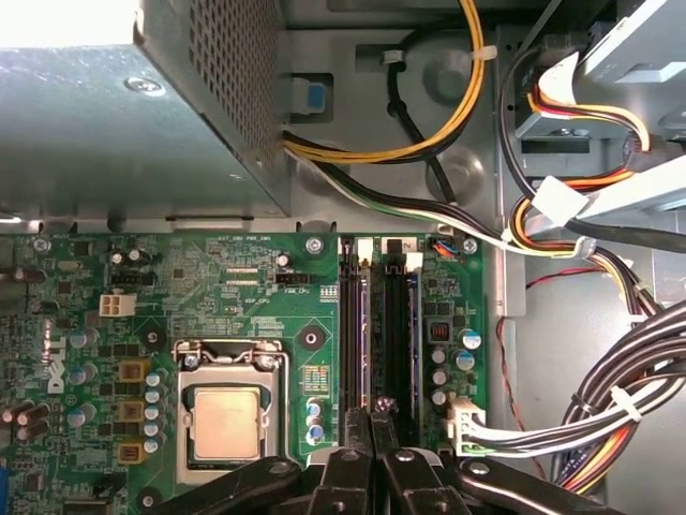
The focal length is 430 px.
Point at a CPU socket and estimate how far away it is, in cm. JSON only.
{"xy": [227, 420], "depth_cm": 19.1}
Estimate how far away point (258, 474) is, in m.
0.10
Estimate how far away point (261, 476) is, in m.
0.10
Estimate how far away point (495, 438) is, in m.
0.16
